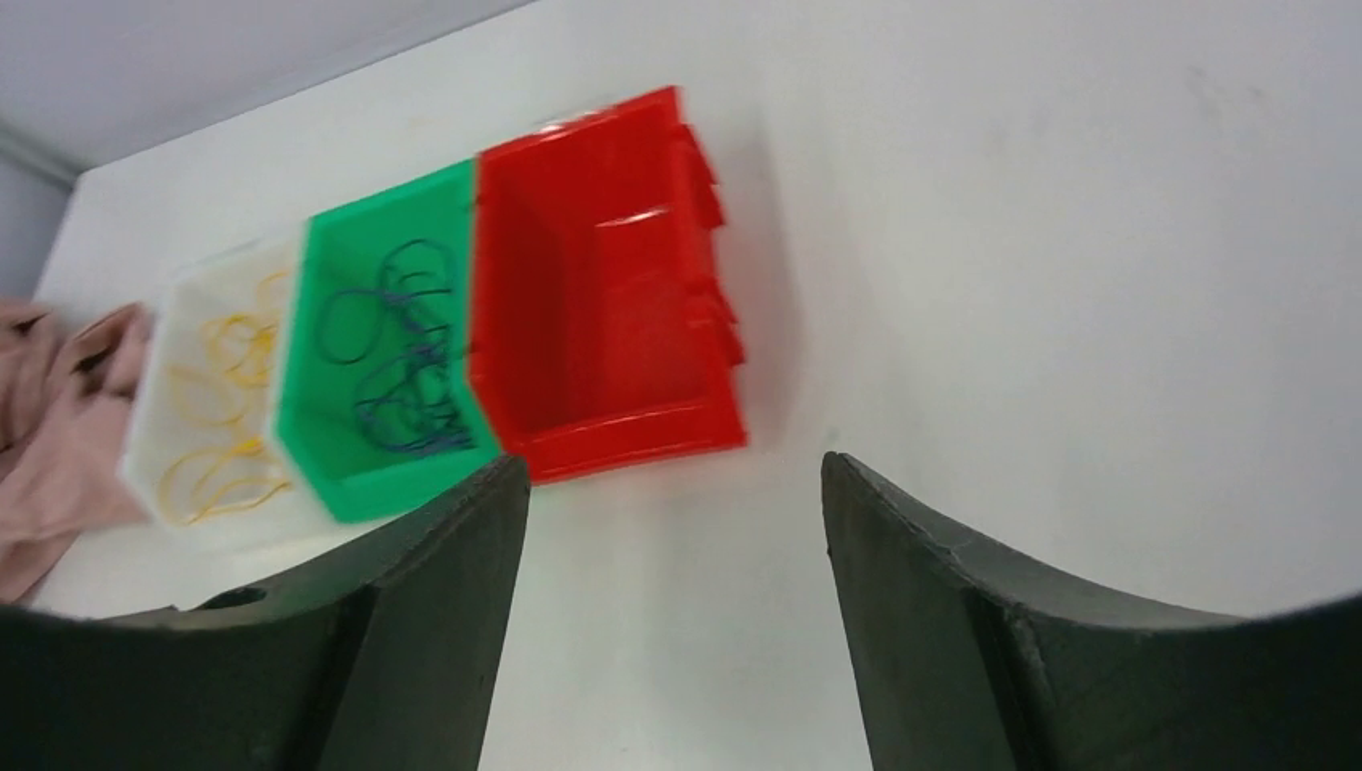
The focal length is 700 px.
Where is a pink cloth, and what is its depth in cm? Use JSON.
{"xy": [68, 384], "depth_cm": 52.9}
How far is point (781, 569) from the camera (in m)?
0.323
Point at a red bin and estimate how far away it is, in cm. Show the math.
Location: (603, 344)
Edges: (564, 123), (626, 463)
Size in pixels = sqrt((626 - 564)^2 + (463 - 123)^2) = 346 px
Physical size: about 18.2 cm
Distance = focal length * physical size / size in pixels = 700 * 18.2 / 346 = 36.8 cm
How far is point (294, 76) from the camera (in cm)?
63.0
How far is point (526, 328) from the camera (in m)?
0.374
